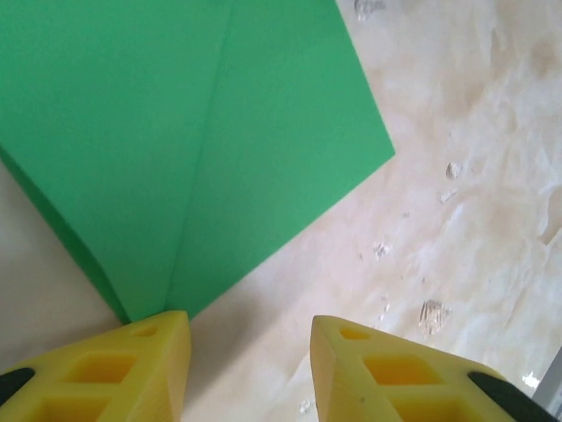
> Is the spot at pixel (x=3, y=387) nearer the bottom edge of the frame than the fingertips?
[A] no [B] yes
[B]
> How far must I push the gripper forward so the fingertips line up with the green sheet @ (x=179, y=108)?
20 millimeters
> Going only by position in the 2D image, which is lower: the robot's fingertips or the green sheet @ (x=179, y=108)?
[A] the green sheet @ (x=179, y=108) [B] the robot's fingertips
[B]
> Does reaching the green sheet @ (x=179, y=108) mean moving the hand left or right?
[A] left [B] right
[A]
